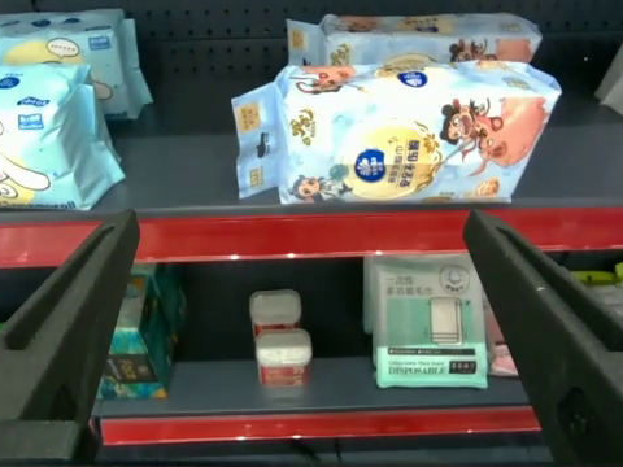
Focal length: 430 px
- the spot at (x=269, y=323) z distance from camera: 67.9cm
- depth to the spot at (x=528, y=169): 43.3cm
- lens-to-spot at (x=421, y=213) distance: 39.2cm
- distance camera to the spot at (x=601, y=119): 51.0cm
